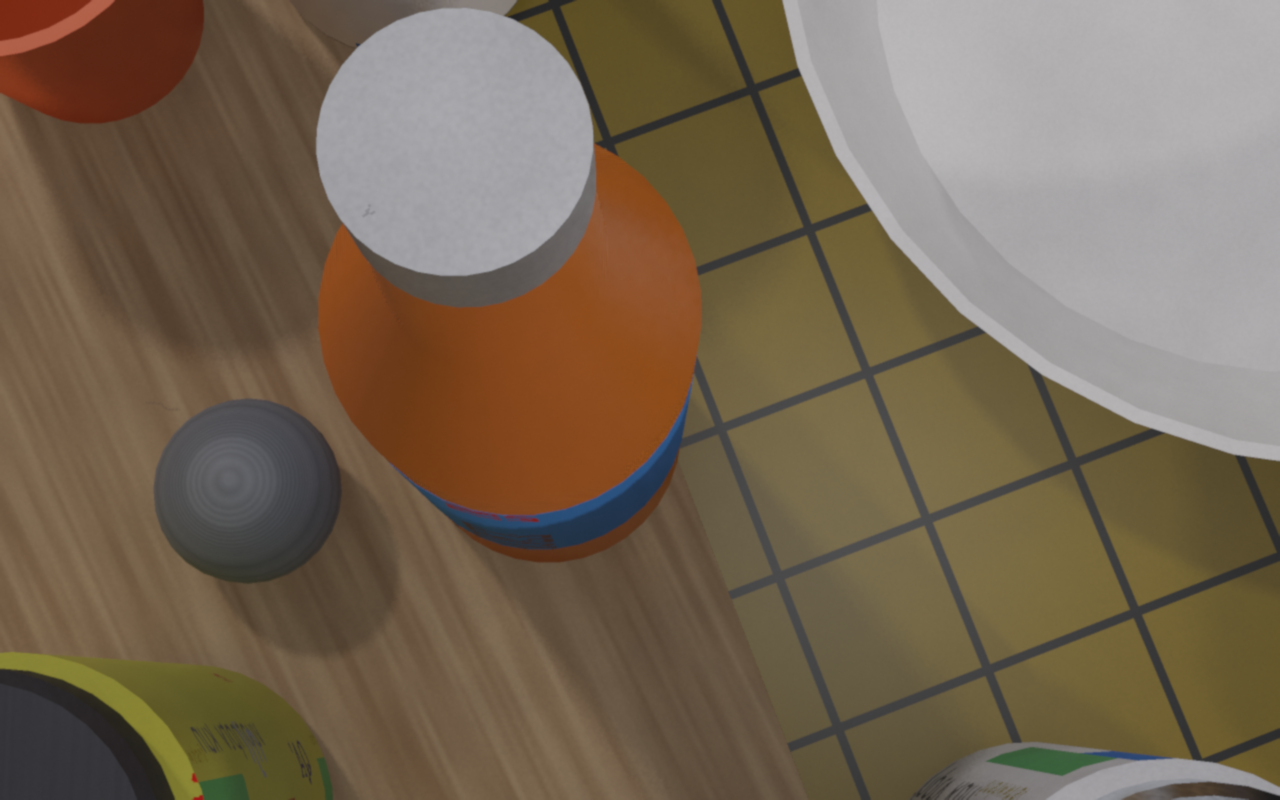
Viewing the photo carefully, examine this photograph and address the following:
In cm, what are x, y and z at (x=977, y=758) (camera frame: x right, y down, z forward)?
(7.1, 7.6, 40.5)

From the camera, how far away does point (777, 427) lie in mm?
437

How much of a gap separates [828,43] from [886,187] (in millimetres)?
35

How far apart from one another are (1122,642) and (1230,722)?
0.096 feet

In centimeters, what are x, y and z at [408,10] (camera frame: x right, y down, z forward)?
(-5.0, -8.4, 41.6)

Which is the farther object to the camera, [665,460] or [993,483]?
[993,483]

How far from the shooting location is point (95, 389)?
43.8cm

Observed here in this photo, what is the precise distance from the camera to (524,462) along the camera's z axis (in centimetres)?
28.4

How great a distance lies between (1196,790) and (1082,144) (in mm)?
193

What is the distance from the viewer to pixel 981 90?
0.445 meters

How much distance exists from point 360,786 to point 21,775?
0.151 metres

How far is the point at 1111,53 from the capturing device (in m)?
0.446

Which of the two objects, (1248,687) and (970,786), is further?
(1248,687)

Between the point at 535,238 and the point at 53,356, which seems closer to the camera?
the point at 535,238

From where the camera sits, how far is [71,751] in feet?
0.918

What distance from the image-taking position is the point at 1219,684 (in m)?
0.428

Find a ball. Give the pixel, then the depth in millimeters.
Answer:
[247, 491], 395 millimeters

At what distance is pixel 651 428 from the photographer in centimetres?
29.5
